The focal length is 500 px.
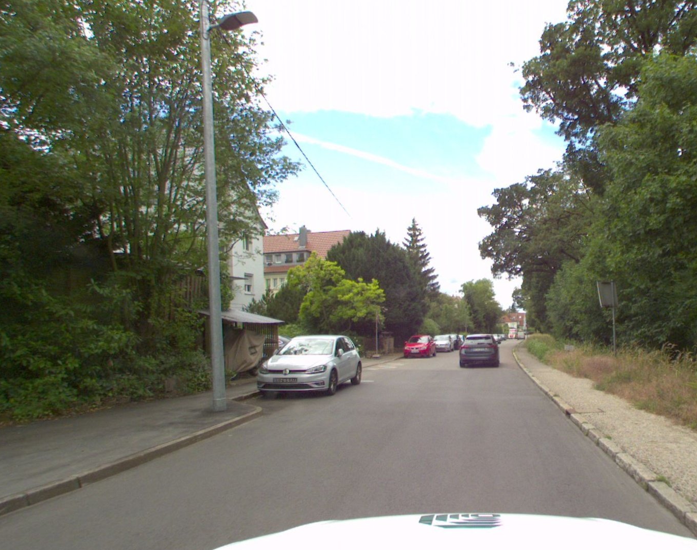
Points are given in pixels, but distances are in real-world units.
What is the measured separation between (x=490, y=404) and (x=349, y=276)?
2685 centimetres

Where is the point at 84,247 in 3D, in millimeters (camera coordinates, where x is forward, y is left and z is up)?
(12850, 5655, 528)

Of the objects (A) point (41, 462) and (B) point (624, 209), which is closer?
(A) point (41, 462)

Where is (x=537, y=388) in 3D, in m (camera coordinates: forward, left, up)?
(12.18, -5.01, -2.93)

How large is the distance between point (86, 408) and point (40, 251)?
10.8ft

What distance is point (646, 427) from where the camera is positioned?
6252mm

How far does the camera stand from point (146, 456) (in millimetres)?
6429

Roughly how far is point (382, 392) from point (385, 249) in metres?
24.2

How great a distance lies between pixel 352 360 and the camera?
14.0 metres

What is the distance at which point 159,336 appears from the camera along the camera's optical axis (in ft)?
42.1

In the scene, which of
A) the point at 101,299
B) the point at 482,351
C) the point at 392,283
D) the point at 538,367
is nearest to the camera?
the point at 101,299

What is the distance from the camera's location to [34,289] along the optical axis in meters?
11.1

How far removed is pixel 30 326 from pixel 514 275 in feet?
160

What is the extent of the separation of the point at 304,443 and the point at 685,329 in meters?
15.4

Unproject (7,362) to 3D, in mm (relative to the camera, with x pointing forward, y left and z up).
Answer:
(9838, 5587, -1549)

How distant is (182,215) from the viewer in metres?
13.6

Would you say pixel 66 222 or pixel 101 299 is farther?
pixel 101 299

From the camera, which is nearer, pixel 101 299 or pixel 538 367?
pixel 101 299

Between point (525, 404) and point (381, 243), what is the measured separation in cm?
2704

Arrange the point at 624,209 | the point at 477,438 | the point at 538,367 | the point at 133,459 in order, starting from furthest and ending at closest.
the point at 538,367 > the point at 624,209 > the point at 477,438 > the point at 133,459

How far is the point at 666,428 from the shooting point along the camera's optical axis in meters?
6.15

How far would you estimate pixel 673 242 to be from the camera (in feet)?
39.7

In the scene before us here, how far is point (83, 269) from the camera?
41.6 feet
